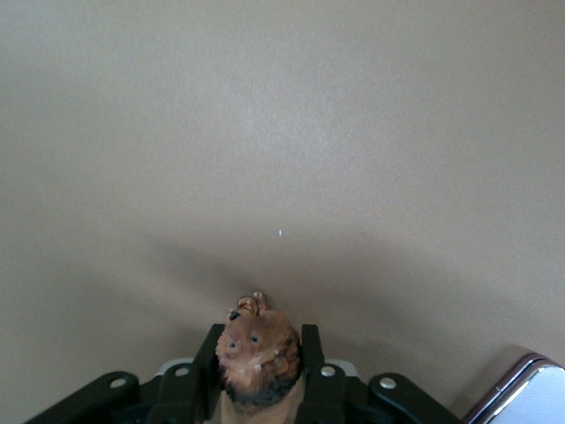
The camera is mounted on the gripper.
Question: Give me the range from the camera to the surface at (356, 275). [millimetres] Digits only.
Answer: 185

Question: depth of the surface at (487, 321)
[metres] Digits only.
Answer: 0.182

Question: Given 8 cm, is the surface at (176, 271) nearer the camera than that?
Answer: no

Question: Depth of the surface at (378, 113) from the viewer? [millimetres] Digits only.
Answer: 178

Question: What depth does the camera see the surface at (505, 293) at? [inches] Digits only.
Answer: 7.1

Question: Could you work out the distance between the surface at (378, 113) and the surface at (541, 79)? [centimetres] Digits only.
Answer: 8.2

